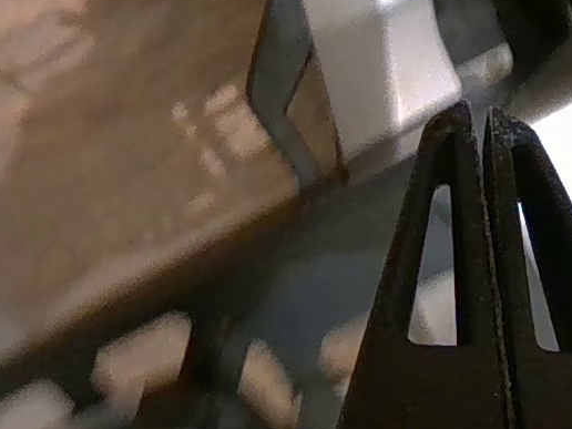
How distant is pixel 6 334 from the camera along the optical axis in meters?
0.96

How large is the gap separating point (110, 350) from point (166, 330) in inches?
0.86

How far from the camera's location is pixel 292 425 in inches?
10.82

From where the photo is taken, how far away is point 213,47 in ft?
2.53

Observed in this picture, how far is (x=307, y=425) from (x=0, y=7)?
59.0 centimetres

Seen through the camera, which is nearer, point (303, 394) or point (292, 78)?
point (303, 394)

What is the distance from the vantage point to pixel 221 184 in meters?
0.88

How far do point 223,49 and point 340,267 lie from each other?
56.4cm

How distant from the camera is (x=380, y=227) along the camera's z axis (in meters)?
0.24

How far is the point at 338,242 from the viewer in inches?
9.76

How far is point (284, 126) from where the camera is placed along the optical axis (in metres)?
0.56

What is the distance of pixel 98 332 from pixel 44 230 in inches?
25.51

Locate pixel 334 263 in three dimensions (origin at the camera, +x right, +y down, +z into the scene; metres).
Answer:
(0.017, 0.016, 0.251)

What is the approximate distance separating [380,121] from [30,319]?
0.62 metres

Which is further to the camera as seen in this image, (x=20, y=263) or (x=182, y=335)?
(x=20, y=263)

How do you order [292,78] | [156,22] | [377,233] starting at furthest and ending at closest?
[156,22]
[292,78]
[377,233]

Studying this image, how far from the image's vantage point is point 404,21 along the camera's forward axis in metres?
0.47

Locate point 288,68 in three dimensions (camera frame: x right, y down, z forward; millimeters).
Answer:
(3, -107, 530)

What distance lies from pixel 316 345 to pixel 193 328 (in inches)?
1.70

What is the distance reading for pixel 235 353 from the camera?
0.27 meters

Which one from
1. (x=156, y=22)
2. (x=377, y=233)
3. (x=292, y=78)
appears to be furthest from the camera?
(x=156, y=22)

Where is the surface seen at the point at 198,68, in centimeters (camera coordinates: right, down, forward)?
(-8.9, -15.5, 78.4)
